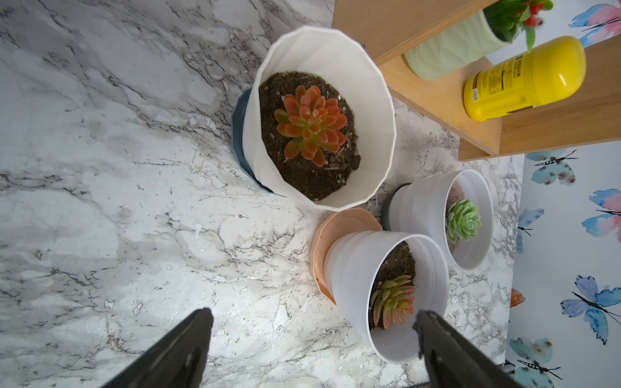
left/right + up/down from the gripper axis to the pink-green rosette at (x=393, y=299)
0.09 m right, then 0.12 m down.
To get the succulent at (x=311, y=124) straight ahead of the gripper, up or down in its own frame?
Up.
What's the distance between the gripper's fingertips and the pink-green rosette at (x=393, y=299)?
0.19 m.
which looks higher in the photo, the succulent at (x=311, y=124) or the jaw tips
The succulent at (x=311, y=124).
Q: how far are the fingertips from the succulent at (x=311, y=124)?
0.14 m.
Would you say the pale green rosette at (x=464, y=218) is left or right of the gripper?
Right.
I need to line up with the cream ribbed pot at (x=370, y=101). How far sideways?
0.06 m right.
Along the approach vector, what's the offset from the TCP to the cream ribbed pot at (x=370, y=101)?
0.18 m.
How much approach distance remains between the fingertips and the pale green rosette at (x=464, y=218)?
0.19 m.
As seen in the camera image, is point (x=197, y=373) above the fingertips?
No.
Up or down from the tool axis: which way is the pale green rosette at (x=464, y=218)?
Down.
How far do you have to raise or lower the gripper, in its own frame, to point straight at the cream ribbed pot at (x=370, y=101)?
0.07 m up.
